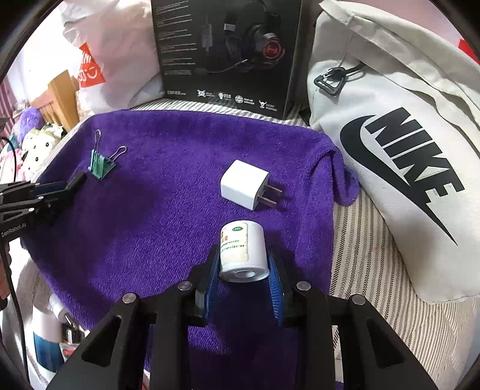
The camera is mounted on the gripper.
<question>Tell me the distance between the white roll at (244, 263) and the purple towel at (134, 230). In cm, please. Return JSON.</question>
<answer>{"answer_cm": 9.7}</answer>
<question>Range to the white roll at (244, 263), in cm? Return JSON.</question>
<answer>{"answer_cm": 9.6}</answer>
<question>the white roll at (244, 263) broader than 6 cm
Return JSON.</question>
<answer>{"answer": false}</answer>
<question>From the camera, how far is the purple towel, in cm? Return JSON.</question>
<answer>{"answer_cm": 13.2}</answer>
